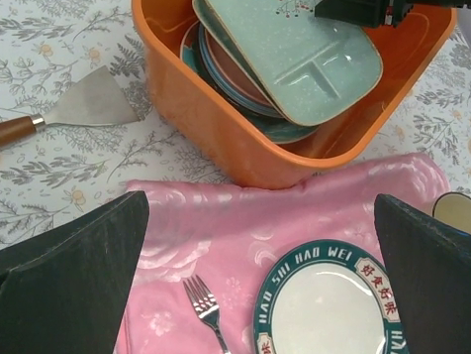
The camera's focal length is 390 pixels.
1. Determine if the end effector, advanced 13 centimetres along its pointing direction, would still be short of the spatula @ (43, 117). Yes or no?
yes
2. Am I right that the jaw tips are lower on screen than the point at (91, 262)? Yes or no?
no
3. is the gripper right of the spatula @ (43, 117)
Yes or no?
yes
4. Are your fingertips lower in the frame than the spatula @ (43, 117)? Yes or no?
yes
